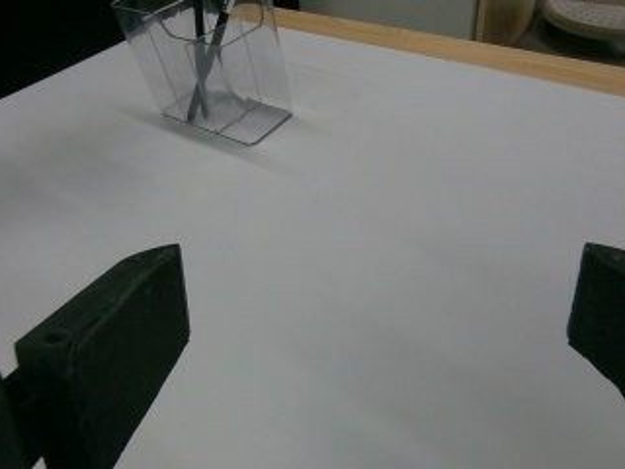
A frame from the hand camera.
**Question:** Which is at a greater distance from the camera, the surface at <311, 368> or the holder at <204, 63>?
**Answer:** the holder at <204, 63>

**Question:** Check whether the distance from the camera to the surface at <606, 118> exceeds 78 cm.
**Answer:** no

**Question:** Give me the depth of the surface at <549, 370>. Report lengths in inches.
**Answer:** 8 in

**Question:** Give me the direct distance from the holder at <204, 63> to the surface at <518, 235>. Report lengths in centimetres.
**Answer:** 25 cm

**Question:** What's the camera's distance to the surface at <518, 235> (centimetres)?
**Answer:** 25 cm

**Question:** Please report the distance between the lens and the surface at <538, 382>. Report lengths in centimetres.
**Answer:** 19 cm

